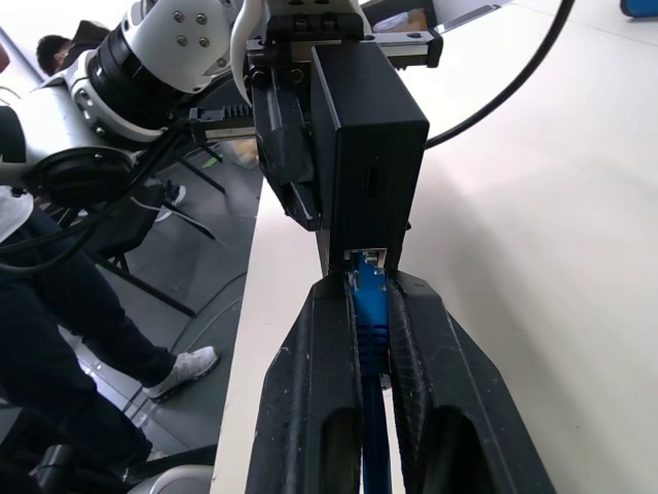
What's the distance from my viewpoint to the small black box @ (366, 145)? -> Somewhere near 77 millimeters.
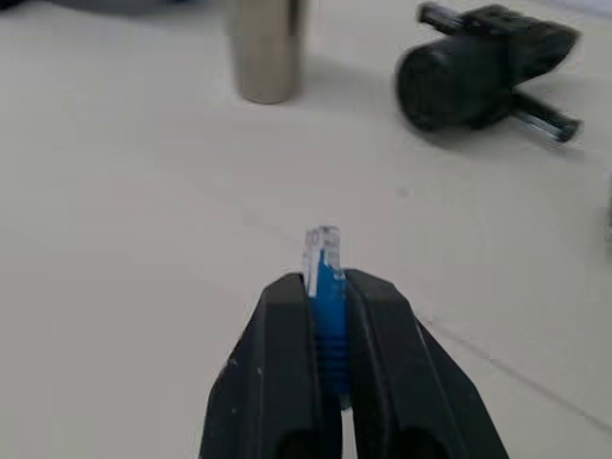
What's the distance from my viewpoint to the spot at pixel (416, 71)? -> Somewhere near 281 millimeters.
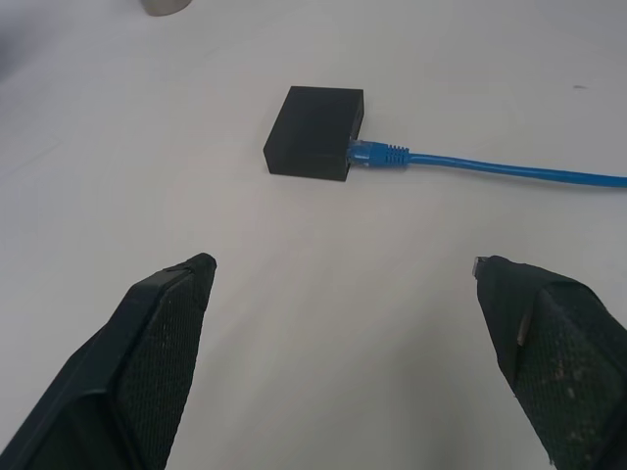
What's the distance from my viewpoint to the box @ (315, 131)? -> Somewhere near 203 millimeters.
